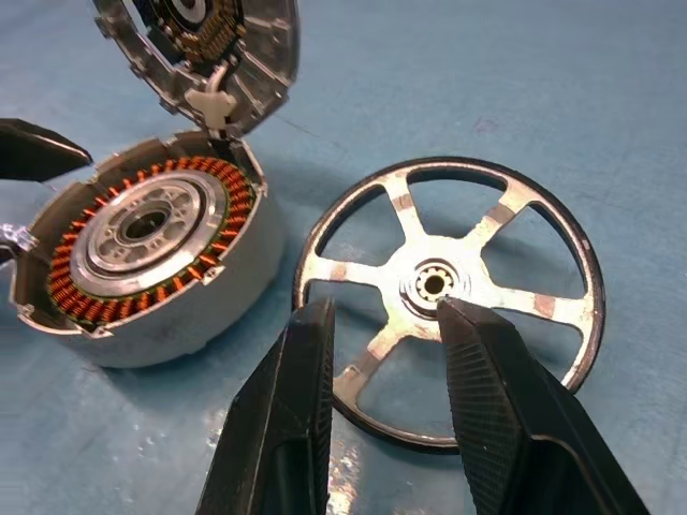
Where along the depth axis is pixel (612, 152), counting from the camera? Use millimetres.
189 mm.
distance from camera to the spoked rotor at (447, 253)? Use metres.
0.121 m.
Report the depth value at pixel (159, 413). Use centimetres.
15.1 cm.
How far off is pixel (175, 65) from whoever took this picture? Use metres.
0.164 m.
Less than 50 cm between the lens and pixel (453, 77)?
Yes.
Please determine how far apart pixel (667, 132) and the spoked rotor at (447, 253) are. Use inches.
5.8 in.
